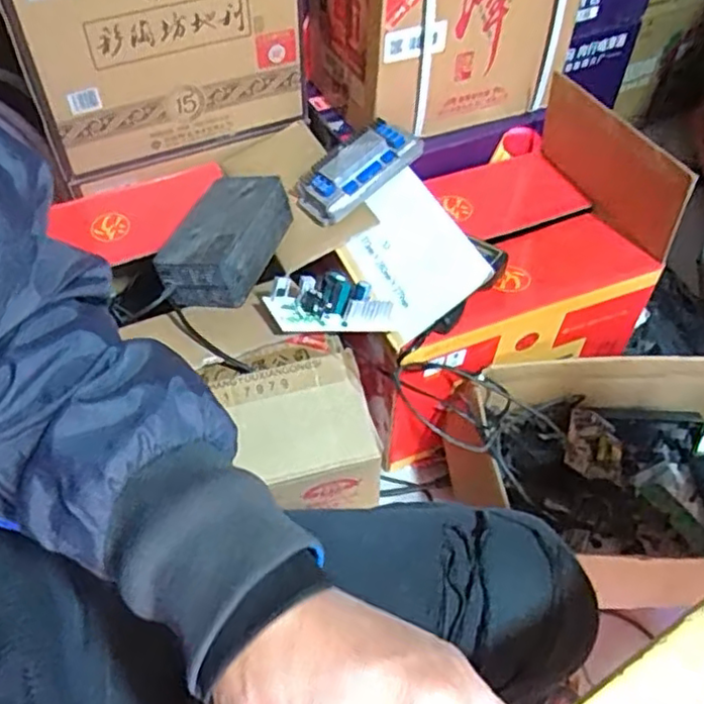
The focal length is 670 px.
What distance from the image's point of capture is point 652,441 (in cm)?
97.7

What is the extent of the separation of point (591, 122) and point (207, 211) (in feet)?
1.675

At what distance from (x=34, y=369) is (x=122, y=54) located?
2.246 feet

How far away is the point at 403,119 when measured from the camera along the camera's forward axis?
0.927 meters

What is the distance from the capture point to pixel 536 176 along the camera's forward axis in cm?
98.7

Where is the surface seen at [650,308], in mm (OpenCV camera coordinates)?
(501, -75, 1157)

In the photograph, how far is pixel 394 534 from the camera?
1.515 ft

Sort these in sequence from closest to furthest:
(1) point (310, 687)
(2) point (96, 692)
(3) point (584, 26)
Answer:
(1) point (310, 687), (2) point (96, 692), (3) point (584, 26)

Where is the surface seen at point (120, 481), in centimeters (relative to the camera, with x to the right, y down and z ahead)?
(-9.5, 5.3, 27.1)

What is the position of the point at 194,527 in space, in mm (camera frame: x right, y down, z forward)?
(-62, 69, 264)

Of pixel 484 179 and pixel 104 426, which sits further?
pixel 484 179

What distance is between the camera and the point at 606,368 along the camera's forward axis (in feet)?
2.926

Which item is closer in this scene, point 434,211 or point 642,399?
point 434,211

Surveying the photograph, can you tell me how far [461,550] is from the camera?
0.444 meters

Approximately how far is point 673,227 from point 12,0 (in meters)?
0.861

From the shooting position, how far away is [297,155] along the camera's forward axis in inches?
39.79

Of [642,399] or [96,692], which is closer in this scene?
[96,692]

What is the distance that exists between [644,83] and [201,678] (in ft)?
4.999

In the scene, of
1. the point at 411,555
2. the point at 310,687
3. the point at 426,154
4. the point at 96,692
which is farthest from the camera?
the point at 426,154

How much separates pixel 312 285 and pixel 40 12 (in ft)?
1.529

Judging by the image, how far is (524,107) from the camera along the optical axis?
1007mm

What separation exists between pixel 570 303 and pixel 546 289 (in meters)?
0.033

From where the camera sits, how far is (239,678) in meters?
0.242
